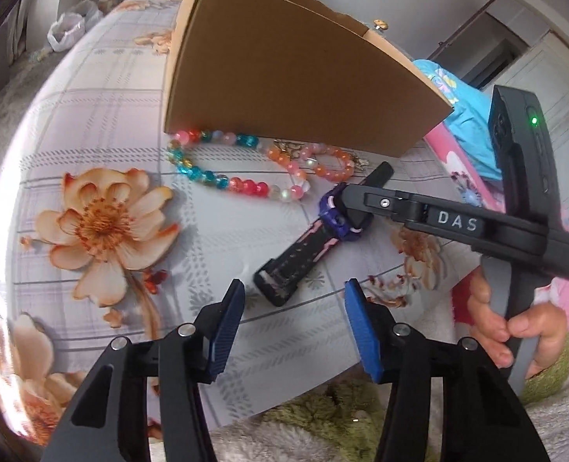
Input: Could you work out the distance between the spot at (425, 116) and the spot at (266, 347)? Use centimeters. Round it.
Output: About 27 centimeters, straight-line.
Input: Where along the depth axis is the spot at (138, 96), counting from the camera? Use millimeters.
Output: Around 149 millimeters.
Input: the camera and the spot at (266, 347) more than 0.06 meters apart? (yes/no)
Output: Yes
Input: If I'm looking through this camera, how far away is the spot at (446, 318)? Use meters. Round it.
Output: Estimated at 0.20 meters.
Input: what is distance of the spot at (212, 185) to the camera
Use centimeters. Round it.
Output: 15 centimeters from the camera.
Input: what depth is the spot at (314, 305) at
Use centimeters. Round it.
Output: Close to 14 centimeters.
